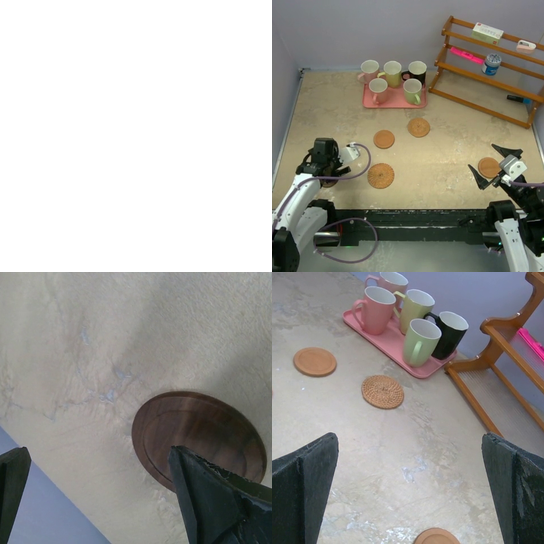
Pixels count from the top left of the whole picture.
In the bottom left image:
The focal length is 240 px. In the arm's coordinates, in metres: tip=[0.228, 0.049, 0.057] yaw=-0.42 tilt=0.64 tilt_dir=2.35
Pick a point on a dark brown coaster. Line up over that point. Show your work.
Dark brown coaster: at (198, 431)
Spot straight below the gripper: (136, 416)
Gap right in the picture ≈ 0.044 m
Gap up in the picture ≈ 0.007 m (as if seen from straight overhead; perspective puts the point's pixel below the landing spot)
Picture right, in the arm's axes = (cos(yaw), sin(yaw)) = (cos(-0.42), sin(-0.42)) = (0.913, -0.408)
Picture up, in the arm's axes = (-sin(yaw), cos(yaw)) = (0.408, 0.913)
Move = gap right × picture right + gap up × picture up = 0.044 × (0.913, -0.408) + 0.007 × (0.408, 0.913) = (0.043, -0.012) m
Goal = tip + move = (0.228, 0.049) + (0.043, -0.012) = (0.271, 0.037) m
Distance to move = √(0.043² + (-0.012)²) = 0.045 m
Lined up to begin with (within 0.02 m)? 0.045 ≥ 0.02, so no
